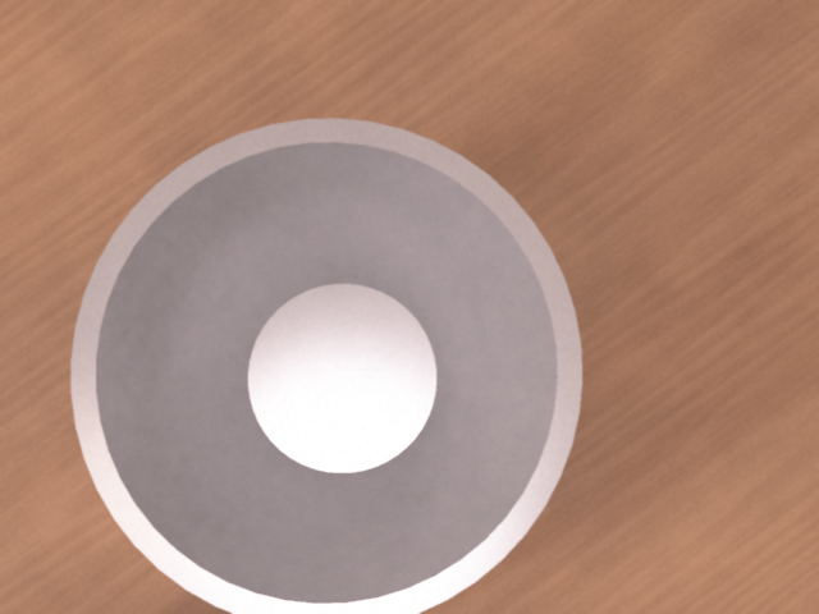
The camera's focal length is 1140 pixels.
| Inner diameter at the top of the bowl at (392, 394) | 0.093 metres |
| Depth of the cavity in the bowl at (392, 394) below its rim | 0.051 metres |
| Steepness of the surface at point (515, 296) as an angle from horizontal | 67 degrees |
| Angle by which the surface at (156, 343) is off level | 66 degrees |
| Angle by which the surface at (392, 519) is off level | 65 degrees |
